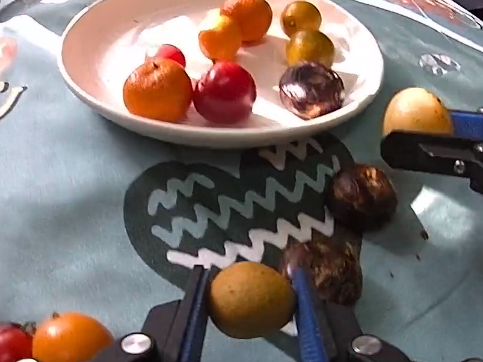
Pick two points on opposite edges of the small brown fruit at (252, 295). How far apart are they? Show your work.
Physical span ≈ 2.4 cm
Opposite edges: (252, 261), (252, 338)
Apparent span = 338 - 261 = 77 px
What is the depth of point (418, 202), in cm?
22.2
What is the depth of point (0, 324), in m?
0.14
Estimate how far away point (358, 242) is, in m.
0.20
